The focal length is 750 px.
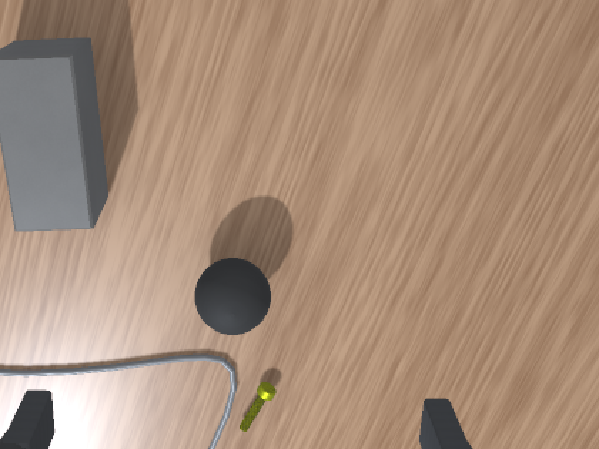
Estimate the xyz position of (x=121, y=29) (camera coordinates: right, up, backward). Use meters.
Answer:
(-0.092, 0.101, -0.378)

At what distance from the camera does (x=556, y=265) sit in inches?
17.77

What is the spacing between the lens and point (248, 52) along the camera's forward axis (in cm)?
38.8

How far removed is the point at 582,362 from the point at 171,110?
0.964 feet

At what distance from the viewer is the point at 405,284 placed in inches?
17.69

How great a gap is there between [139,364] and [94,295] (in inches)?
2.03

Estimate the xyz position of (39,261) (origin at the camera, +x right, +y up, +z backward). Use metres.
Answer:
(-0.151, -0.022, -0.427)

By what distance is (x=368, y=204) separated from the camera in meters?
0.427

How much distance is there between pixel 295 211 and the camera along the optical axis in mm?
426

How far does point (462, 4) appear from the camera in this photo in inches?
15.22

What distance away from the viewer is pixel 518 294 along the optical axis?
45.7 cm

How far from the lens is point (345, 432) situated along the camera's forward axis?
1.607 feet

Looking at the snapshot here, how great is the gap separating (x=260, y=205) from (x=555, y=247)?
172 mm

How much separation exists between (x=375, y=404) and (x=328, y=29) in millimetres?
237
